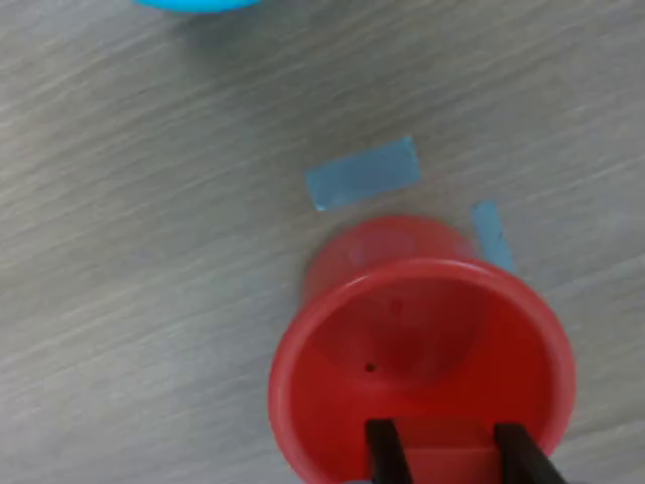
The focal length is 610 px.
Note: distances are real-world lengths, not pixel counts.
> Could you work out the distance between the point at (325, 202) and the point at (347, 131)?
Approximately 2.9 cm.
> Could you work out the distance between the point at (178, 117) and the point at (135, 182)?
Approximately 3.1 cm.
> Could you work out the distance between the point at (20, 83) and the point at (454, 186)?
Approximately 16.8 cm.
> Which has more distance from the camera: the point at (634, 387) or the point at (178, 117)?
The point at (634, 387) is further.
